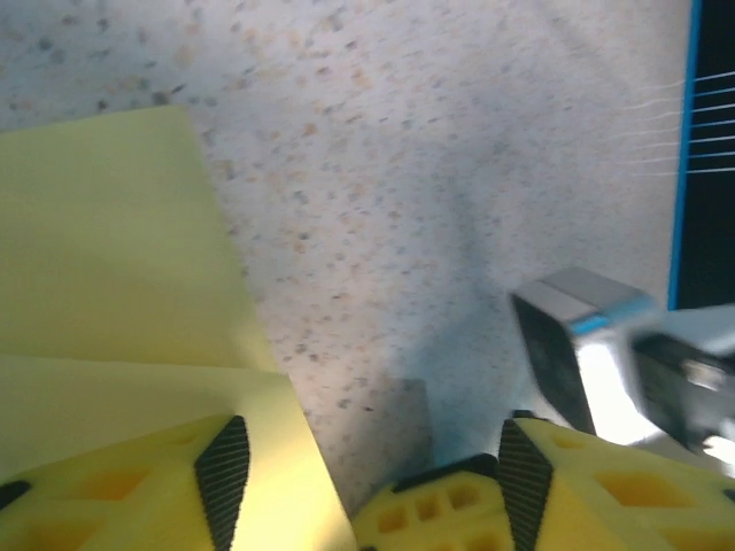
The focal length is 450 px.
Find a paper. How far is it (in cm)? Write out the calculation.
Location: (121, 270)
Edges: (137, 110), (137, 361)
Size in pixels = 361 - 110 = 251 px
True size ≈ 5.2 cm
Distance = focal length × true size / size in pixels = 450 × 5.2 / 251 = 9.3 cm
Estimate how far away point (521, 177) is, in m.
0.217
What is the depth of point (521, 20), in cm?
20.6
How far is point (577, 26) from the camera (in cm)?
25.3
